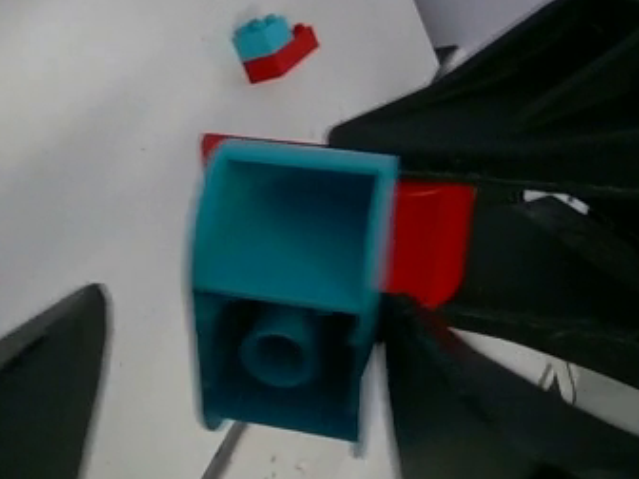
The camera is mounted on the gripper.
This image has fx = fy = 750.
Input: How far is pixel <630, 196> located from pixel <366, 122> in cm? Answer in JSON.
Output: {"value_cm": 6}
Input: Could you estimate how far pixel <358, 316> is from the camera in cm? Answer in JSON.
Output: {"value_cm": 13}
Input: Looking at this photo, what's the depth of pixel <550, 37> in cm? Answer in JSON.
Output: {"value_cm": 18}
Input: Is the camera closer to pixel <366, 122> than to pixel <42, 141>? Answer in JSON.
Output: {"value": true}
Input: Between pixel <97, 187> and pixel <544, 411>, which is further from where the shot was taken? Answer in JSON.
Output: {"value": "pixel <97, 187>"}
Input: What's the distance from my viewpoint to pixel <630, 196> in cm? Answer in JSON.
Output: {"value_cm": 15}
